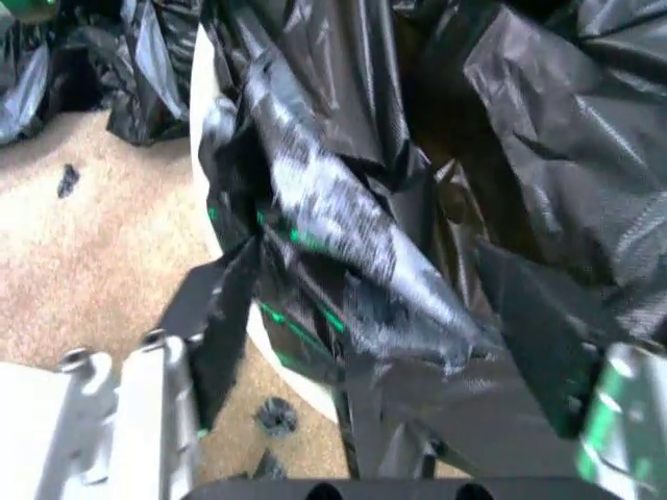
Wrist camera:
<question>Say whether the spot at pixel (54, 51) is located less than 33 centimeters from the camera that shot this.</question>
<answer>No</answer>
<question>Depth of the spot at pixel (80, 284) from the viewer, in centimeters?</question>
<answer>52.7 centimeters</answer>
<question>The spot at pixel (23, 318) vs the spot at pixel (53, 175): is the first one farther from the camera?</question>
<answer>No</answer>
<question>How far is the spot at pixel (142, 240) from where the picture was taken, in centimeters?</question>
<answer>55.0 centimeters</answer>
